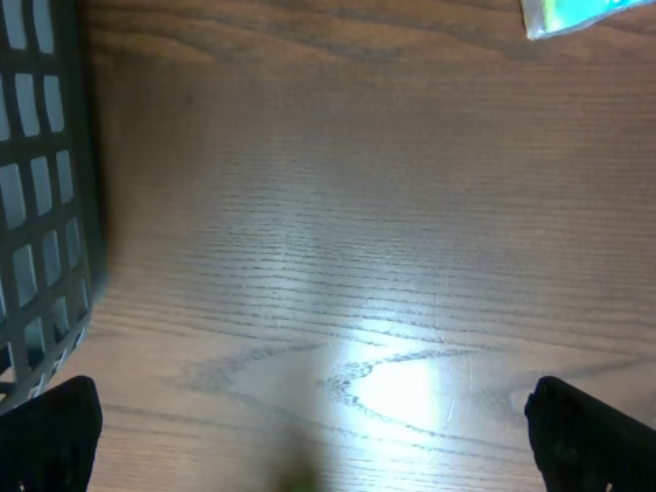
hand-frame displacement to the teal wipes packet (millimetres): right 115 / up 75 / forward 161
